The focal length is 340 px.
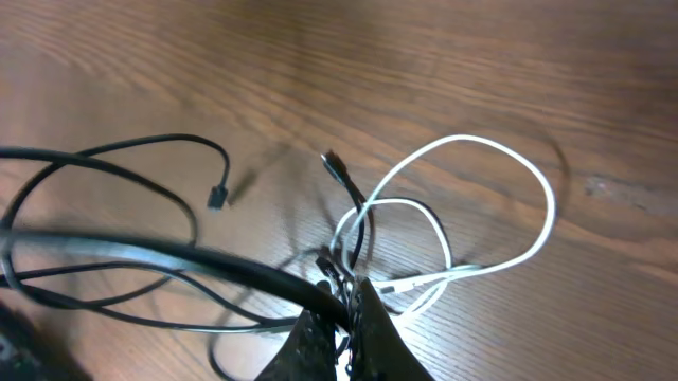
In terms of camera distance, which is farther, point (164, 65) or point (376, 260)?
point (164, 65)

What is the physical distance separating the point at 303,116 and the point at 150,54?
8.93 inches

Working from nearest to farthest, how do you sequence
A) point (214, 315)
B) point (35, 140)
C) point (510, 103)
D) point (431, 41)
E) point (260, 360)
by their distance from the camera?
point (510, 103) → point (431, 41) → point (260, 360) → point (214, 315) → point (35, 140)

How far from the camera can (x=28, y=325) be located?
50.2 centimetres

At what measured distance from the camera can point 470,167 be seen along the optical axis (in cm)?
26.4

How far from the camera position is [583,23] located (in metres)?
0.236

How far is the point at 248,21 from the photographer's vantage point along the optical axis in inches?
13.78

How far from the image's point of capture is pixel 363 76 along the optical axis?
300 mm

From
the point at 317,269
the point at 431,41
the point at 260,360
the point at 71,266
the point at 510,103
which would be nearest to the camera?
the point at 510,103

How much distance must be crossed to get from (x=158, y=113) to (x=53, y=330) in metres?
0.352

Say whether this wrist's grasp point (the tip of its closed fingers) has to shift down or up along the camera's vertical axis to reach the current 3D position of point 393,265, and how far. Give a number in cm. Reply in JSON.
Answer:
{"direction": "down", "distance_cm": 2.9}

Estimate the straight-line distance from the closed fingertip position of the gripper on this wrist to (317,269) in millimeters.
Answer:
224

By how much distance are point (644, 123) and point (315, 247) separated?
0.258 metres

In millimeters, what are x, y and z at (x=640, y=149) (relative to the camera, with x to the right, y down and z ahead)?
(199, -26, 223)

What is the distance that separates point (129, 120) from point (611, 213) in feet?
1.601

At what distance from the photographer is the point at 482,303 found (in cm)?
25.9

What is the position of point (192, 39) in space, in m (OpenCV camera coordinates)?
(-0.160, -0.166, 0.380)

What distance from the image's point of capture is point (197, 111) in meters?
0.375

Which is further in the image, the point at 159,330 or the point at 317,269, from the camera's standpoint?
the point at 159,330

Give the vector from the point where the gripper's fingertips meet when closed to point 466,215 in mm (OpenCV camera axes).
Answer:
(101, -14, 170)

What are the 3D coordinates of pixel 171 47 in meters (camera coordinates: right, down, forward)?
(-0.189, -0.163, 0.393)

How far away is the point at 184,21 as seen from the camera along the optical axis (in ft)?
1.263

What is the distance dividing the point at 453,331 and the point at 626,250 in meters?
0.130

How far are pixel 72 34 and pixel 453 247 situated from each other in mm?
560

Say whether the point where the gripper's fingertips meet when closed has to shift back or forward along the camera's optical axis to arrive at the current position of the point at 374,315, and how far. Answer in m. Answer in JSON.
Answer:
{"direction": "back", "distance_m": 0.021}

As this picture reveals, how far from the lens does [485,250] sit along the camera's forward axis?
0.259 m

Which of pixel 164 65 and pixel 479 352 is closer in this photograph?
pixel 479 352
